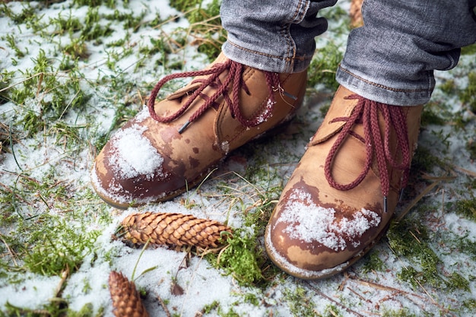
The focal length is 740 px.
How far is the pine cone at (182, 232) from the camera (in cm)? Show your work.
Opposite edges: (120, 224), (230, 231)
Real size ≈ 9.6 cm
Size in the image = √((230 - 120)² + (231 - 224)²) = 110 px
Depth = focal length · real size / size in the image = 740 · 9.6 / 110 = 64.6 cm
